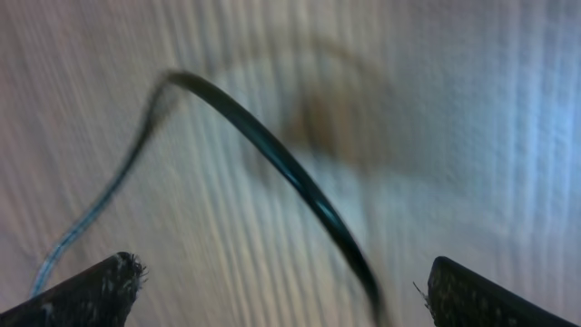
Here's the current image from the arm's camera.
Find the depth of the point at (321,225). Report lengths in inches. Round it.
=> 6
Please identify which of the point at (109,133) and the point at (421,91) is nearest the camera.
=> point at (421,91)
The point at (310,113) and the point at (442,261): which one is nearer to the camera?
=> point at (442,261)
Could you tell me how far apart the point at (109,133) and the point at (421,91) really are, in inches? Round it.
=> 6
